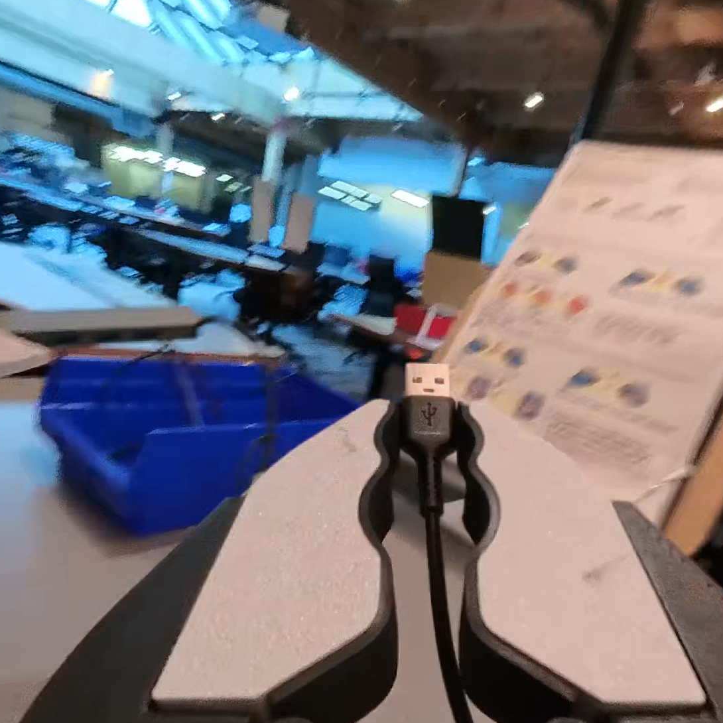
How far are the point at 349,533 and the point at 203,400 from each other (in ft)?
2.131

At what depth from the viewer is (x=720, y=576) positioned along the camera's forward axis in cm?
179.3

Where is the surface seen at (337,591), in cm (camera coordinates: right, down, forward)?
(-0.3, 3.3, 7.4)

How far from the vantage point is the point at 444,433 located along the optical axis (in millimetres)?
129

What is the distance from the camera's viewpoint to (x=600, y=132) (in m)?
0.927

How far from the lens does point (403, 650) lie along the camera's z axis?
1.243 ft

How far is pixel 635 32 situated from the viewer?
0.898 metres

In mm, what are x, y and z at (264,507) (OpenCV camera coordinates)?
(-16, 26, 92)

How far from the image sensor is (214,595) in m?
0.075

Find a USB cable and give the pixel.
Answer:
[428, 414]

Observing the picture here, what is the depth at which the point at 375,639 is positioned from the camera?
0.066 m

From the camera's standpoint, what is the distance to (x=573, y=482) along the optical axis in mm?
92
